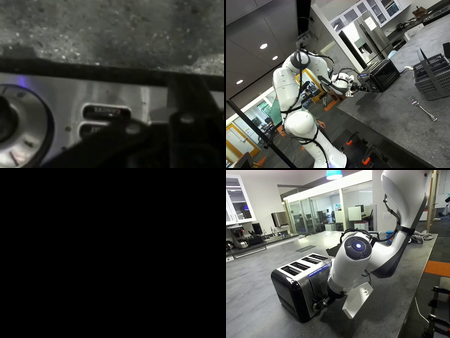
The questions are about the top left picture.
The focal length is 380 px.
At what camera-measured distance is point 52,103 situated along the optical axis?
19.7 cm

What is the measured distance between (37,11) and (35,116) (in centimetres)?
5.0

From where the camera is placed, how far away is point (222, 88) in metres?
0.223

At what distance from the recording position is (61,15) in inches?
7.25

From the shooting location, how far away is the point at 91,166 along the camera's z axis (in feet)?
0.337

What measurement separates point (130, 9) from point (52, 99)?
0.062 meters

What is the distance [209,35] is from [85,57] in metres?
0.068

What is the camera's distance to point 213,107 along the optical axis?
0.456 feet

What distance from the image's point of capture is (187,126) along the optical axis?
124 millimetres

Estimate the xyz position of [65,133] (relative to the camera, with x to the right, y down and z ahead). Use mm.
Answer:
(-22, 24, 188)

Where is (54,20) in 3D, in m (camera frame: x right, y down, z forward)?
(-0.028, -0.031, 0.188)

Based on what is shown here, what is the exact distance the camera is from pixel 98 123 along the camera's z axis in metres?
0.193

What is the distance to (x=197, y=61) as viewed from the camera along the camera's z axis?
0.675 feet

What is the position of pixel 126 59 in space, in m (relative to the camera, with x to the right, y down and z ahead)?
(0.008, -0.013, 0.209)

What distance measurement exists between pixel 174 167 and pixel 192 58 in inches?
4.57

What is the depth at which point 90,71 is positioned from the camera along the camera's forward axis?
0.222 m
